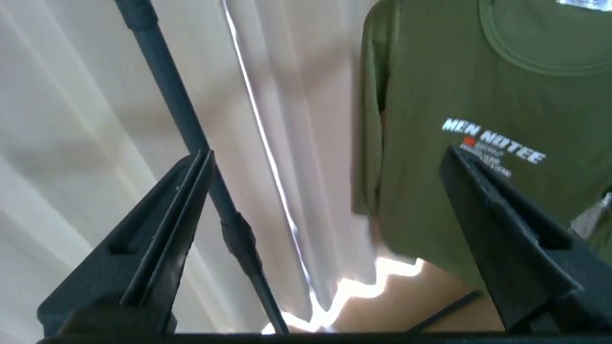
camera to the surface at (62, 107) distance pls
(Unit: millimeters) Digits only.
351
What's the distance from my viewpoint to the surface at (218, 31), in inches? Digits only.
14.1
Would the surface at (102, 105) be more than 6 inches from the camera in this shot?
Yes
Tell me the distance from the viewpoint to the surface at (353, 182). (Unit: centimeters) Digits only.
58.0
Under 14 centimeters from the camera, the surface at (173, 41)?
No
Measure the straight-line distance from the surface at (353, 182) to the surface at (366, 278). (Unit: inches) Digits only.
13.8
